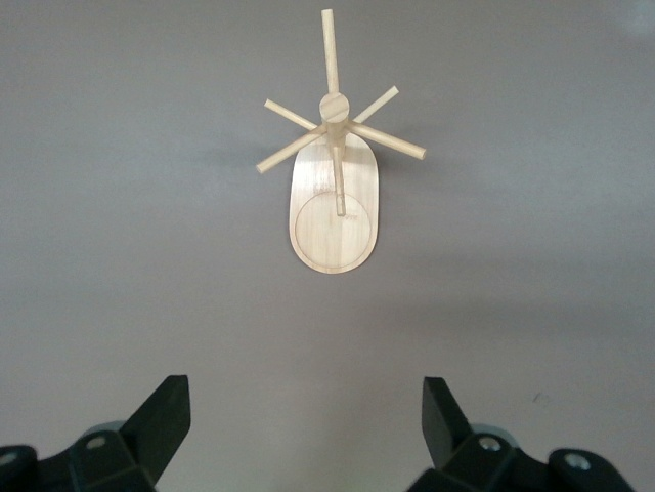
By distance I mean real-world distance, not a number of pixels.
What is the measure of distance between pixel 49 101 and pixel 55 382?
1.508 feet

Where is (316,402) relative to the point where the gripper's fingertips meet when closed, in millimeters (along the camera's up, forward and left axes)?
(-192, 500, 13)

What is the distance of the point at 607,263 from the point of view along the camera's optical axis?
0.626 metres

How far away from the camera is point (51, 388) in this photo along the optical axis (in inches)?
26.36

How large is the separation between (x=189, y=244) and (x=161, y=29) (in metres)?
0.329

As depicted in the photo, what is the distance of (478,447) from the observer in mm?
104

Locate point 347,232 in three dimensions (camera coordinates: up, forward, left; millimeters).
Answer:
(28, 617, -26)

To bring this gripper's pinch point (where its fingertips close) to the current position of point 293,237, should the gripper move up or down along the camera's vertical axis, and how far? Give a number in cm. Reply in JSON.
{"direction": "up", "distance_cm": 8.3}

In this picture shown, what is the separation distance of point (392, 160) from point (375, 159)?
2.9cm

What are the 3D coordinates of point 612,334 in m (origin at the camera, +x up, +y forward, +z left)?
(-0.137, 0.639, -0.458)

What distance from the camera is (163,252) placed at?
637mm

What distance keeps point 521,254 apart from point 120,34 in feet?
2.321

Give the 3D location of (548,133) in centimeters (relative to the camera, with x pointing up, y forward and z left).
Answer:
(17.9, 60.5, -33.4)

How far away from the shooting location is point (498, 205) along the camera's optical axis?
61.9cm

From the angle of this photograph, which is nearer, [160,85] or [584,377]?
[160,85]

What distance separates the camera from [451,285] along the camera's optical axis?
24.97 inches

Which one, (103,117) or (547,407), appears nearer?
(103,117)

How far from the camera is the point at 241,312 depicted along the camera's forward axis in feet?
2.123

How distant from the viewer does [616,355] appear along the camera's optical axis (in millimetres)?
643

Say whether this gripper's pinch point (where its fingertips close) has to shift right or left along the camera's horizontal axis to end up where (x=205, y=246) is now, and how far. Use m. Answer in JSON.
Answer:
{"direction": "left", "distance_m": 0.191}

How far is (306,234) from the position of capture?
24.37 inches

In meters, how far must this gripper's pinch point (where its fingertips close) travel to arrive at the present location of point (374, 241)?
0.467

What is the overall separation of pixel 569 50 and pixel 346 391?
0.633 m

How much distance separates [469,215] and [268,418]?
0.471 m
